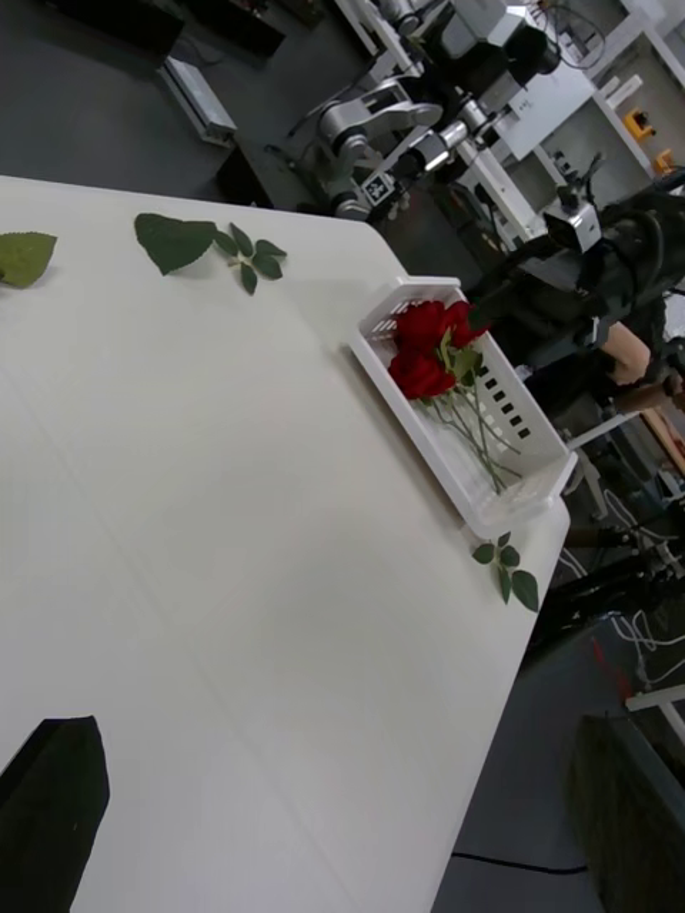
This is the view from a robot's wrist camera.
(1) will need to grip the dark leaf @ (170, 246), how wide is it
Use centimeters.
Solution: 7 cm
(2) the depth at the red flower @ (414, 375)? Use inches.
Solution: 31 in
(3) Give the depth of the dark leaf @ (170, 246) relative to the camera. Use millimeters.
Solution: 600 mm
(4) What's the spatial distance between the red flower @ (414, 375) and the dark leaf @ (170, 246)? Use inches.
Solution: 14 in
